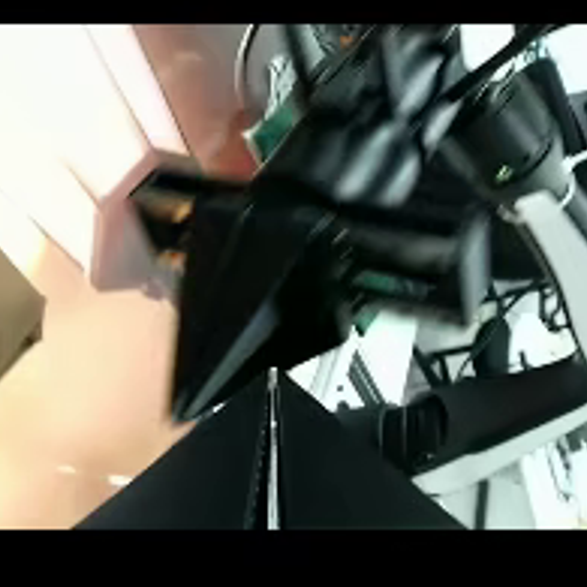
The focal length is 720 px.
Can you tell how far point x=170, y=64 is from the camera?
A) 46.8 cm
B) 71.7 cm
B
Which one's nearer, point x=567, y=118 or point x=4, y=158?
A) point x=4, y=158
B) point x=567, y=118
A
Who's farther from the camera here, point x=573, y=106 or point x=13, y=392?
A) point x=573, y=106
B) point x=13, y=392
A
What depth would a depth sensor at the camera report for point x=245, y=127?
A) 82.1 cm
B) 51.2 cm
A
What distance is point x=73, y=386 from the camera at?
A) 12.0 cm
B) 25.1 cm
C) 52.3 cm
C
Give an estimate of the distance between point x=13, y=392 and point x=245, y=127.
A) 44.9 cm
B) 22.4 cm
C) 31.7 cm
A
